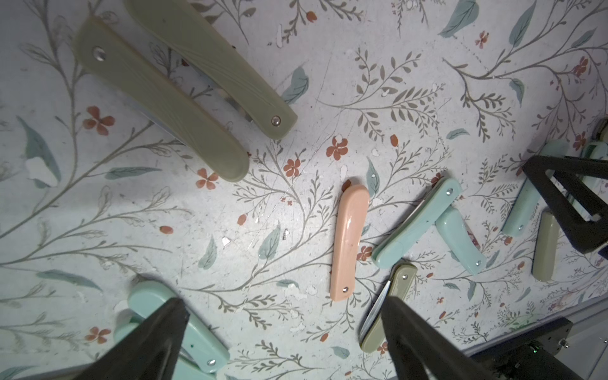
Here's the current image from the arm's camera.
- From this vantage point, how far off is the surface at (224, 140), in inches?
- About 5.1 inches
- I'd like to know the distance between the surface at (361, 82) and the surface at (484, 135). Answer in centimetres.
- About 13.0 centimetres
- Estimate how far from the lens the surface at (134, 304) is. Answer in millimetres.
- About 149 millimetres
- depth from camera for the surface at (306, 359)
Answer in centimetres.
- About 21.7 centimetres
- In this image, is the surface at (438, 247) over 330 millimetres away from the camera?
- No
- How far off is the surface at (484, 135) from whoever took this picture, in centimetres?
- About 18.5 centimetres
